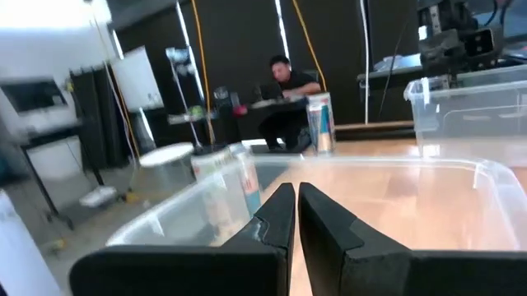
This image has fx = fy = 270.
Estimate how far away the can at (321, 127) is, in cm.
64.8
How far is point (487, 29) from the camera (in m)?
0.44
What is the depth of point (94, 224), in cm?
269.2
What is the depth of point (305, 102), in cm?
216.6
